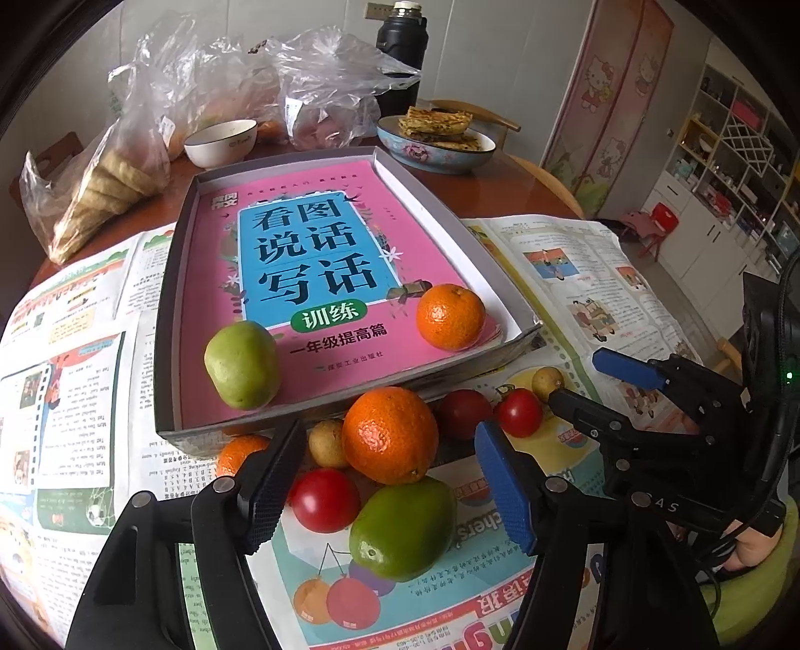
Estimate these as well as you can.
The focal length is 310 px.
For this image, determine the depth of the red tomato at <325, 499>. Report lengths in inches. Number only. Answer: 4.7
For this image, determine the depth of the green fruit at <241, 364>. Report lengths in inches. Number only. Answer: 5.1
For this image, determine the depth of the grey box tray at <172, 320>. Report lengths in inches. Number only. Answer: 6.5
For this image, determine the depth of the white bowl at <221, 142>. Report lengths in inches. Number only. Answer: 11.5
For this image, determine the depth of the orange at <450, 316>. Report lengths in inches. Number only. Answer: 6.7
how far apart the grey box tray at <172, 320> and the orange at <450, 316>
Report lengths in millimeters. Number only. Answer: 178
